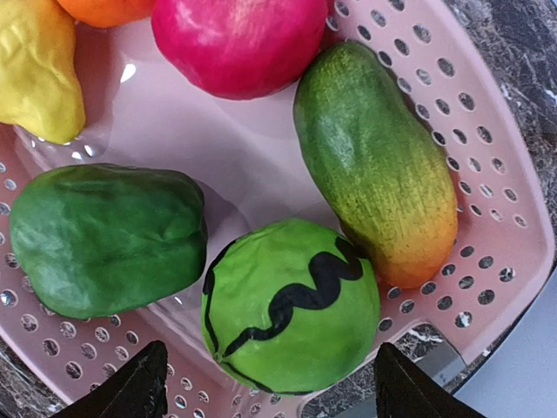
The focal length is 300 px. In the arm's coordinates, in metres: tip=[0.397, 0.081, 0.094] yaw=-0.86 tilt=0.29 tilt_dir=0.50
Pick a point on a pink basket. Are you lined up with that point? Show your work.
Pink basket: at (153, 121)
Spot straight below the gripper: (271, 360)
Offset right in the image ~ -0.059 m
Offset up in the image ~ 0.089 m
Image right, in the arm's axes = (cos(yaw), sin(yaw)) = (cos(-0.86), sin(-0.86)) = (0.652, -0.758)
Image up, in the arm's axes = (-sin(yaw), cos(yaw)) = (0.758, 0.652)
Move = offset right * image right + offset up * image up = -0.059 * (0.652, -0.758) + 0.089 * (0.758, 0.652) = (0.029, 0.103) m
Target = tip + move = (0.397, 0.081) + (0.029, 0.103) = (0.426, 0.184) m
Length of the move = sqrt(0.029**2 + 0.103**2) = 0.107 m
Lined up (within 0.02 m)? 0.107 >= 0.02, so no
